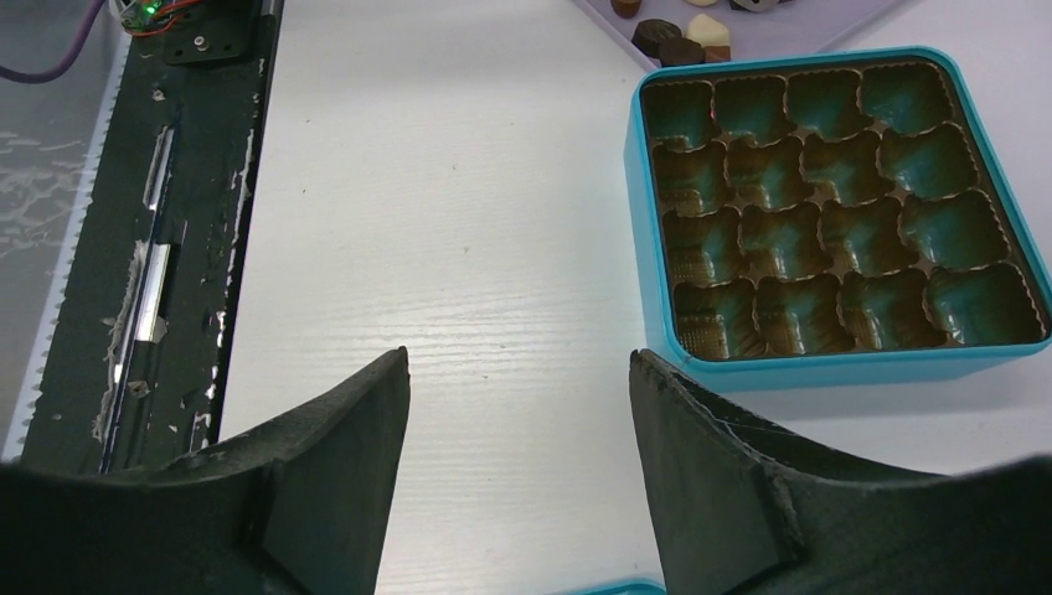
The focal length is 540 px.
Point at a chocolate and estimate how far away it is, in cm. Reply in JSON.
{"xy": [681, 52], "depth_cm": 36.5}
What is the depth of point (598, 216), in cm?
35.0
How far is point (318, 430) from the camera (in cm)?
8.8
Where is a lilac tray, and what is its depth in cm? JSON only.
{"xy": [798, 30], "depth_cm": 38.8}
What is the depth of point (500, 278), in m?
0.340
